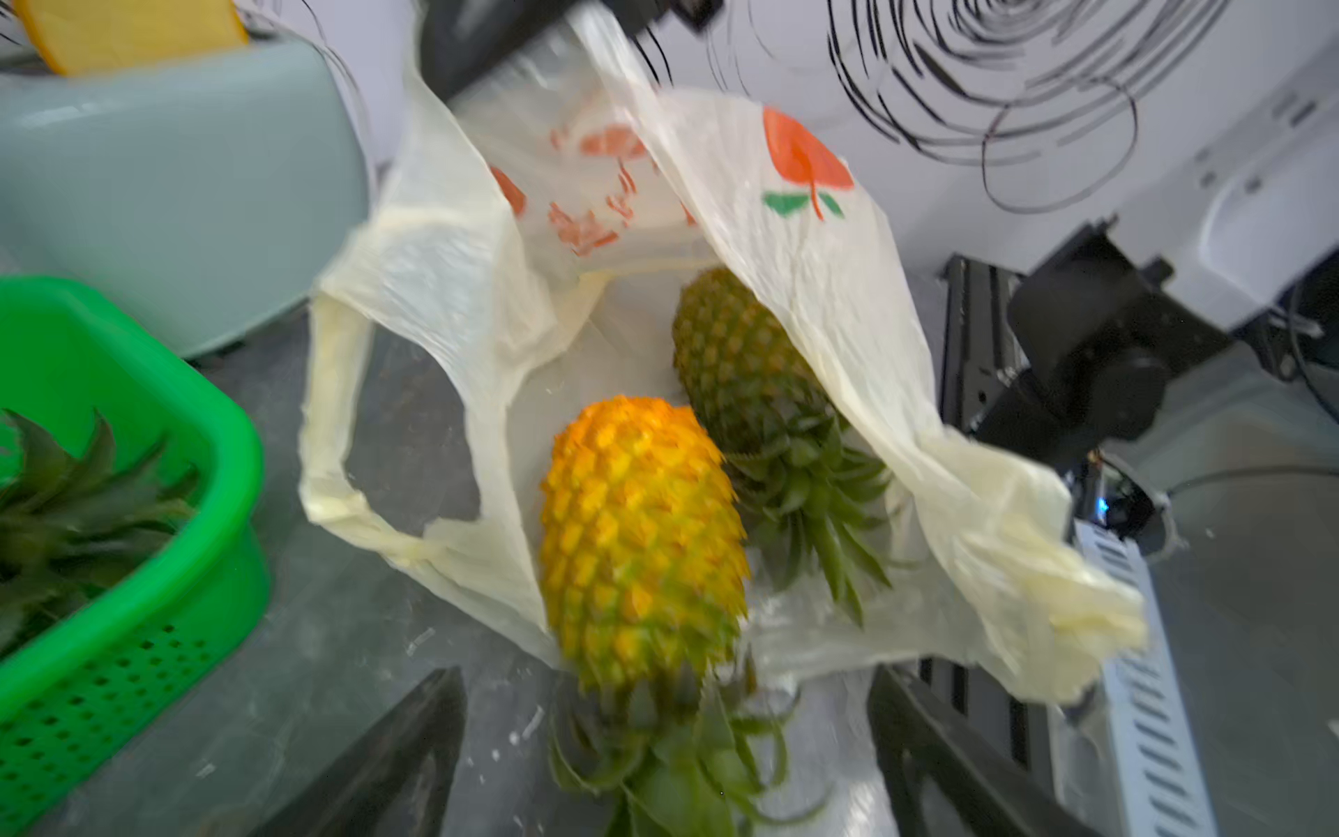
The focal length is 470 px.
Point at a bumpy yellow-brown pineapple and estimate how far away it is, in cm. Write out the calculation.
Location: (644, 565)
Endpoints: (611, 400), (664, 676)
Span in the image = sqrt((664 - 611)^2 + (676 - 400)^2) = 281 px
Actual span: about 11.7 cm
Depth = focal length * actual span / span in the image = 470 * 11.7 / 281 = 19.6 cm
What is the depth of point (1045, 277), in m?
0.274
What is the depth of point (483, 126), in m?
0.171
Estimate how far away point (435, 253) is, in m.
0.159
